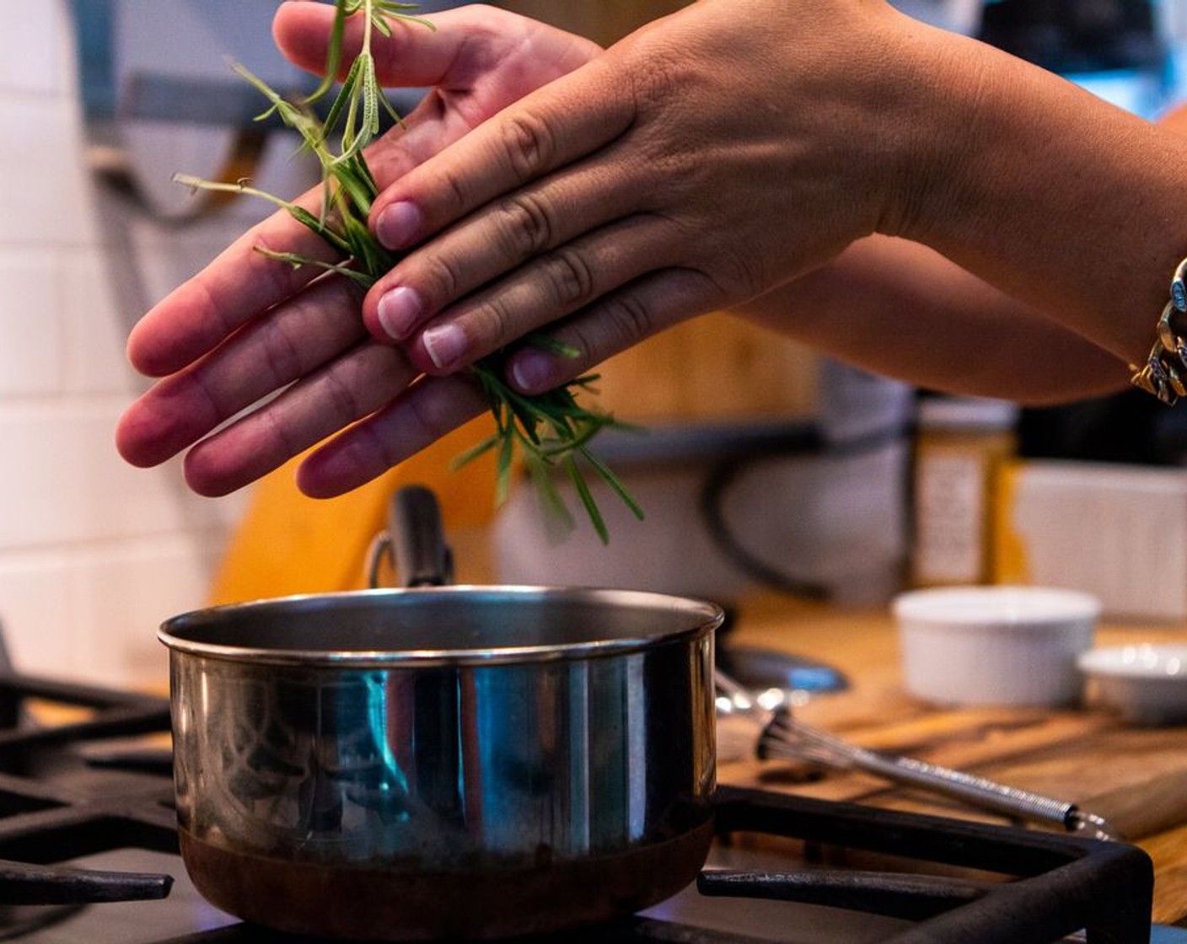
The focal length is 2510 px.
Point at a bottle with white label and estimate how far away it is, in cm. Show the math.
Location: (957, 487)
Edges: (945, 582), (969, 397)
Size in the image = √((969 - 945)² + (582 - 397)²) = 187 px
Physical size ≈ 11.4 cm
Depth = focal length · physical size / size in the image = 2510 · 11.4 / 187 = 153.0 cm
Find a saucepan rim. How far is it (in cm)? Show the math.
Location: (290, 651)
Edges: (157, 636), (722, 618)
Size in the image = √((722 - 157)² + (636 - 618)²) = 565 px
Physical size ≈ 17.7 cm
Depth = focal length · physical size / size in the image = 2510 · 17.7 / 565 = 78.6 cm
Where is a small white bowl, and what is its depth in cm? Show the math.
Location: (995, 644)
Edges: (899, 644), (1090, 644)
Size in the image = 1090 - 899 = 191 px
Physical size ≈ 8.6 cm
Depth = focal length · physical size / size in the image = 2510 · 8.6 / 191 = 113.0 cm
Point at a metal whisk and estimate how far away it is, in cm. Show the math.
Location: (904, 767)
Edges: (718, 689), (1114, 835)
Size in the image = √((1114 - 718)² + (835 - 689)²) = 422 px
Physical size ≈ 15.6 cm
Depth = focal length · physical size / size in the image = 2510 · 15.6 / 422 = 92.8 cm
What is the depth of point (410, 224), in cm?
78.1
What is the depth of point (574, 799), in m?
0.721
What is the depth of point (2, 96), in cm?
121.5
